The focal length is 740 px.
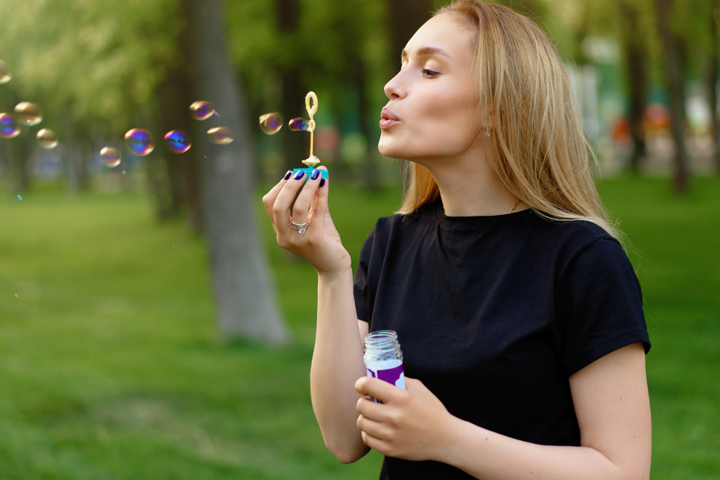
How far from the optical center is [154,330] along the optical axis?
32.6 feet

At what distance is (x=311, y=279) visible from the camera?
42.3 ft

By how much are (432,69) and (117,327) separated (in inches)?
361

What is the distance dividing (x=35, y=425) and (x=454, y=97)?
523cm

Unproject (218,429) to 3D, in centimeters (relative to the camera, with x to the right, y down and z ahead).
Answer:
(-116, 156, 614)

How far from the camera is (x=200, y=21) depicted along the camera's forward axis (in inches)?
320

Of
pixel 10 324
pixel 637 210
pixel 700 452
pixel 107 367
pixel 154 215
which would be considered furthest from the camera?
pixel 154 215

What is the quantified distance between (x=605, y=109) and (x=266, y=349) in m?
58.5

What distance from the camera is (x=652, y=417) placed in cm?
568

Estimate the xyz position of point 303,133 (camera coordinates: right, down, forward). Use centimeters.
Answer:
(-125, -234, 1633)

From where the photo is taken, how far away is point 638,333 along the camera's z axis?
155cm

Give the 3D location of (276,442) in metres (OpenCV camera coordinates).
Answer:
(-0.66, 1.61, 5.89)

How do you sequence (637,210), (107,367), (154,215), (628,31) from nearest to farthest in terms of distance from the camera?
(107,367) < (637,210) < (628,31) < (154,215)

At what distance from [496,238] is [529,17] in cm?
76

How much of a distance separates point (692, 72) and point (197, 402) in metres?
34.2

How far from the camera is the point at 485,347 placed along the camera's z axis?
165cm

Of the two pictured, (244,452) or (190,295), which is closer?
(244,452)

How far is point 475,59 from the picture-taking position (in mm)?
1777

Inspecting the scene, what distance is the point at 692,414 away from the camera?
5.71 meters

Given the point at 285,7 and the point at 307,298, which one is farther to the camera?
the point at 285,7

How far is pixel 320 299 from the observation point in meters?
1.84

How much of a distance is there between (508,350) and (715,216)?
504 inches

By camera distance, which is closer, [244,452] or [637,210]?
[244,452]
